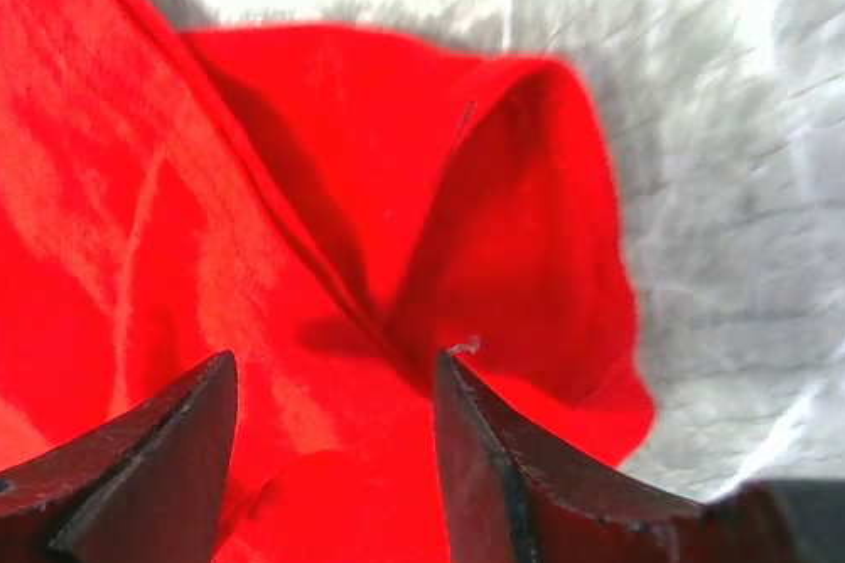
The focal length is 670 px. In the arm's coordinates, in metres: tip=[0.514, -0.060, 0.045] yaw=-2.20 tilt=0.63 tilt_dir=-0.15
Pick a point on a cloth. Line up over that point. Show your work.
Cloth: at (66, 198)
Going straight down, the gripper lands at: (357, 339)
Gap right in the picture ≈ -0.082 m
Gap up in the picture ≈ 0.031 m
Picture right, in the arm's axes = (cos(yaw), sin(yaw)) = (cos(-2.20), sin(-2.20)) = (-0.589, -0.808)
Picture up, in the arm's axes = (-sin(yaw), cos(yaw)) = (0.808, -0.589)
Move = gap right · picture right + gap up · picture up = -0.082 · (-0.589, -0.808) + 0.031 · (0.808, -0.589) = (0.073, 0.048) m
New position = tip + move = (0.514, -0.060) + (0.073, 0.048) = (0.587, -0.012) m
Distance to move = √(0.073² + 0.048²) = 0.087 m
Already lined up (within 0.02 m)? 0.087 ≥ 0.02, so no
